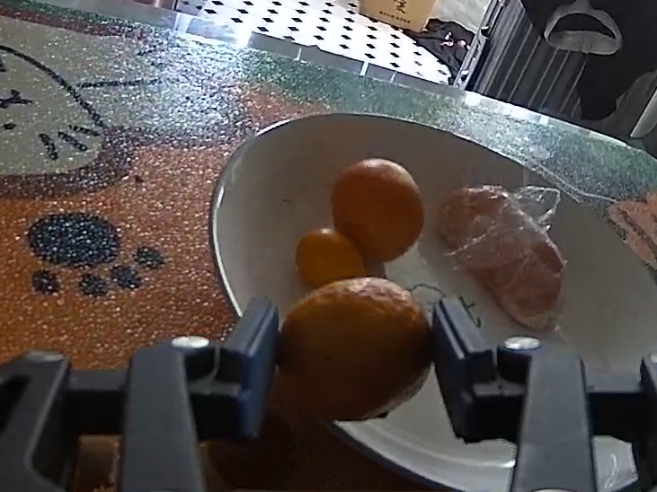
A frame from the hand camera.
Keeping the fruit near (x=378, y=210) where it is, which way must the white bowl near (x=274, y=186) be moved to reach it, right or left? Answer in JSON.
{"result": "right"}

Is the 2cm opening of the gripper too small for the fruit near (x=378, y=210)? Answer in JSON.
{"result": true}

